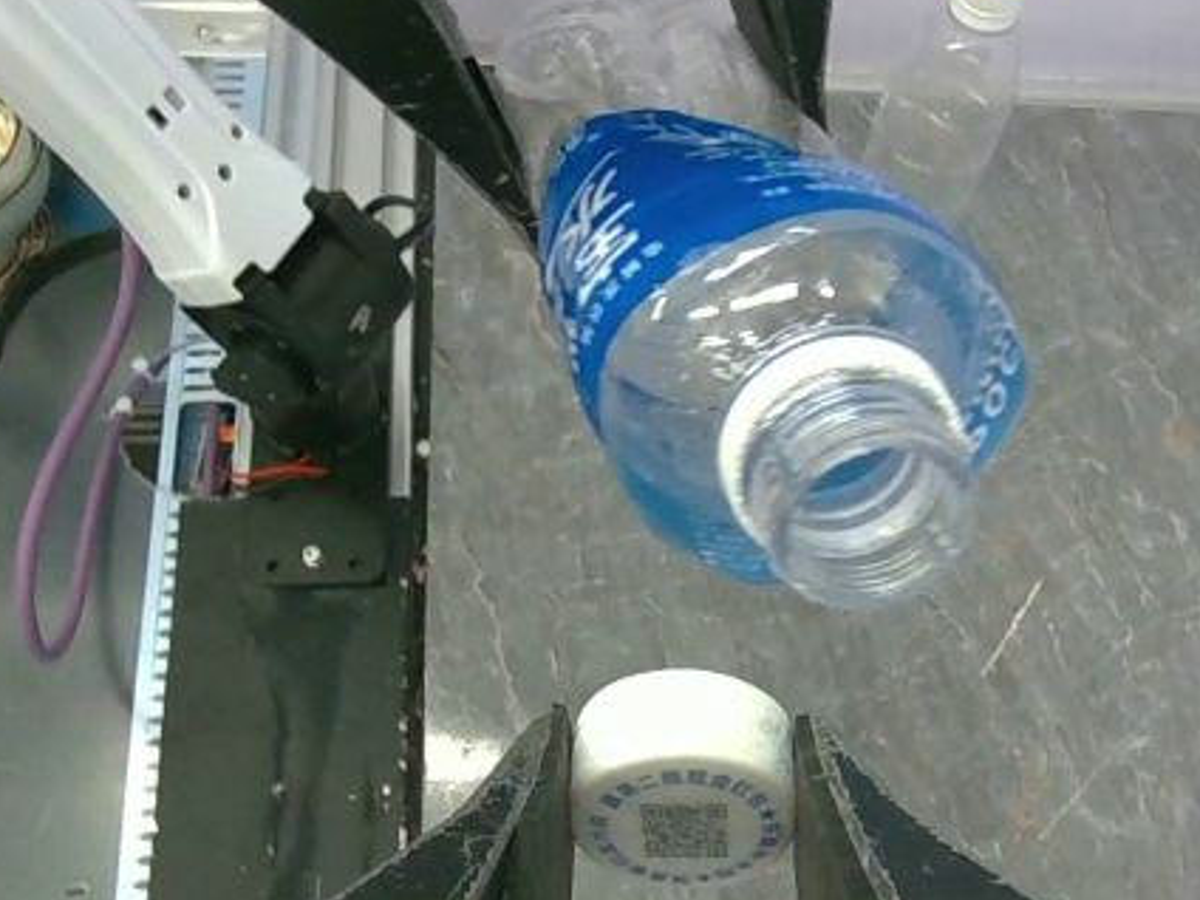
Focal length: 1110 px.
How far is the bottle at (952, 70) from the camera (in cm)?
55.5
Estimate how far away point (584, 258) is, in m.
0.156
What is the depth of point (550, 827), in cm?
10.5
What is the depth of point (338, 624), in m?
0.556
